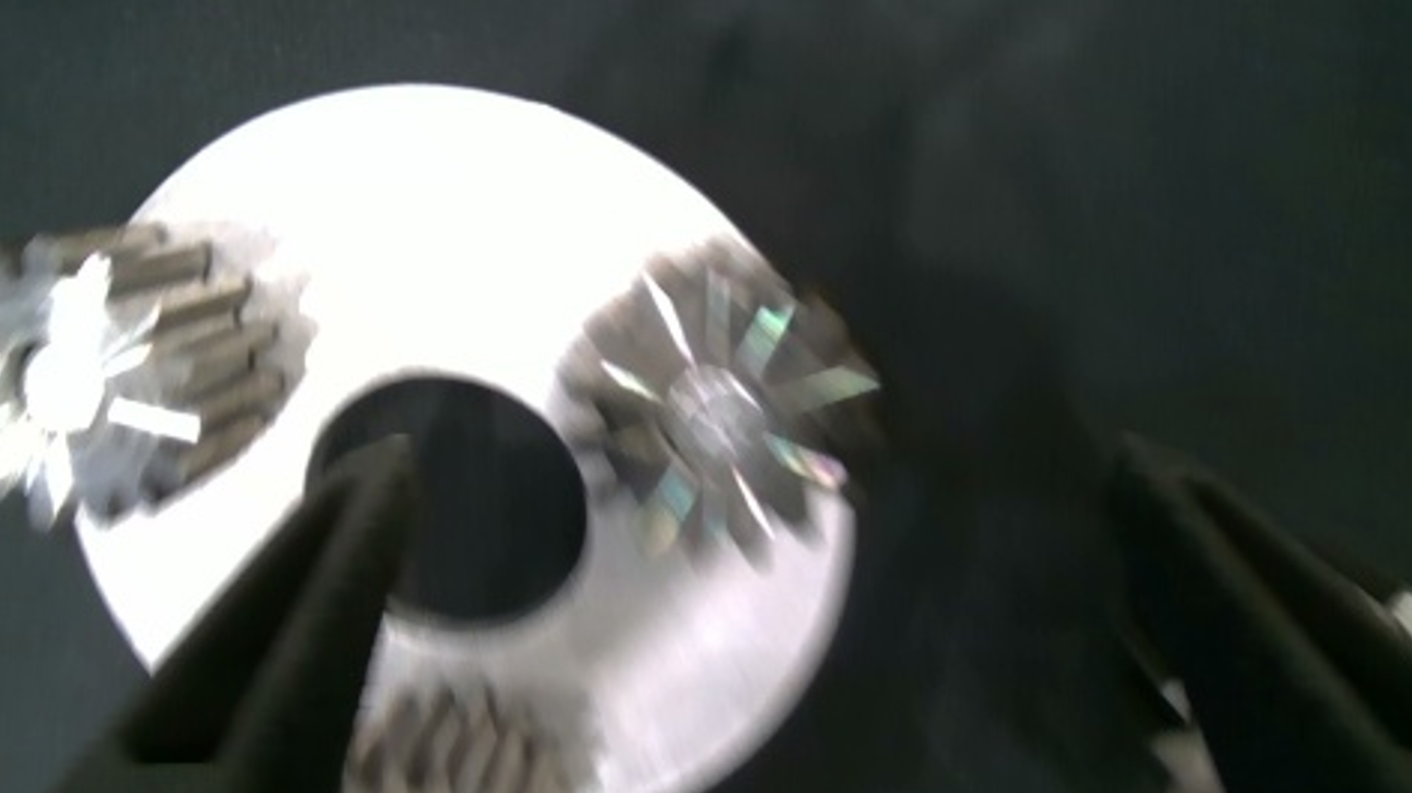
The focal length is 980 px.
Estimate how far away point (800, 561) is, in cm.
17.1
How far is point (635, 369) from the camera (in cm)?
15.2
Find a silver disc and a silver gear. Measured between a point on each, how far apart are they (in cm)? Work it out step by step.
Silver disc: at (435, 213), depth ≈ 15.2 cm
Silver gear: at (103, 384), depth ≈ 13.7 cm
Difference across the image ≈ 5.2 cm
Depth difference = 15.2 - 13.7 = 1.5 cm
Total distance = √(difference across the image² + depth difference²) = √(5.2² + 1.5²) = 5.4 cm
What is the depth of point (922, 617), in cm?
17.7
